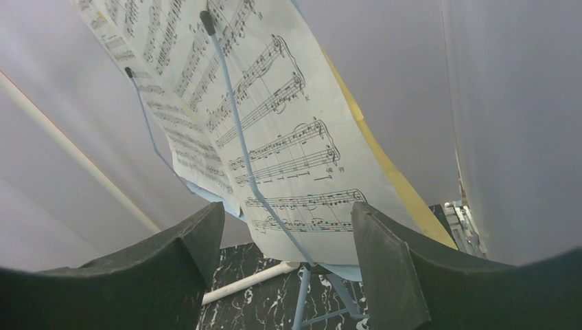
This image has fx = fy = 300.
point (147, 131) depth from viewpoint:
0.732m
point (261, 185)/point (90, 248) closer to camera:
Point (261, 185)
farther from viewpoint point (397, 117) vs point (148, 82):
Point (397, 117)
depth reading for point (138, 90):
0.404m
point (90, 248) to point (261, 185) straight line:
1.099m
